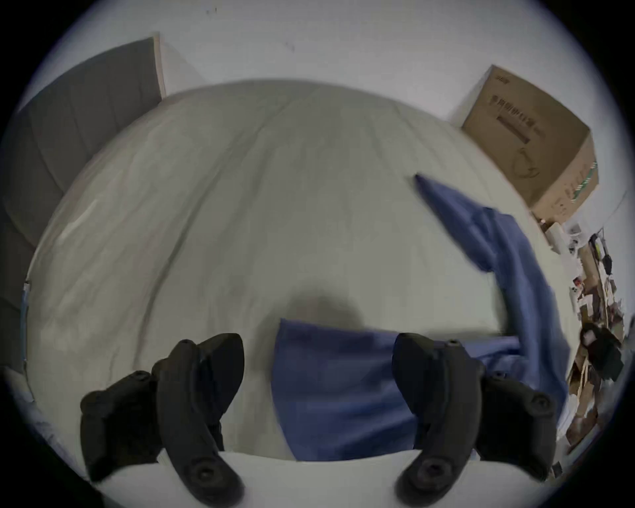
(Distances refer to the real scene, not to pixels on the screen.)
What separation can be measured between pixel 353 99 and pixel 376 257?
21.57 inches

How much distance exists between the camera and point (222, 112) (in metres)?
0.287

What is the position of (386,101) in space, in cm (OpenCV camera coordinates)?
(25.3, -57.1, 51.5)

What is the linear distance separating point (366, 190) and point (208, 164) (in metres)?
0.197

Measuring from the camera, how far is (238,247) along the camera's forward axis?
0.144 metres

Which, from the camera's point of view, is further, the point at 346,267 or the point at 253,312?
the point at 346,267

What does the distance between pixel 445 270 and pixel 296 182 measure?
0.600 ft

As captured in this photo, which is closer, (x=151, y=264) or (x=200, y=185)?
(x=151, y=264)

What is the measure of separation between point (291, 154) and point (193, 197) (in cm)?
13.2

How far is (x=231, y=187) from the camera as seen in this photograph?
0.177m

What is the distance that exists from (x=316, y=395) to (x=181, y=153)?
32.7cm

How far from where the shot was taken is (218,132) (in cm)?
23.8

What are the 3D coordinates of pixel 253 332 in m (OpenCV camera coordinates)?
(-0.043, 0.052, 0.114)

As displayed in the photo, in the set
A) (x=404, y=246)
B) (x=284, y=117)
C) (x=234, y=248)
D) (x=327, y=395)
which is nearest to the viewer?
(x=327, y=395)

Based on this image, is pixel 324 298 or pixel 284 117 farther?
pixel 284 117

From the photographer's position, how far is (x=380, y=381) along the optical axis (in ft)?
0.351

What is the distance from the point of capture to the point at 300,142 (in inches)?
9.45

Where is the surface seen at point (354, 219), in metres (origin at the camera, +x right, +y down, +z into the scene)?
(0.035, -0.034, 0.178)

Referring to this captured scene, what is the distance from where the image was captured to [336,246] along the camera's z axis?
0.159 meters

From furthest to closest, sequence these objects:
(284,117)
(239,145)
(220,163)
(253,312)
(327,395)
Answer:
(284,117), (239,145), (220,163), (253,312), (327,395)

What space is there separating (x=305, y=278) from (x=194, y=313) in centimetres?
8.7

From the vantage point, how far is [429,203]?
0.216 m

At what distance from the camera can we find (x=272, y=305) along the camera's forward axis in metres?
0.126
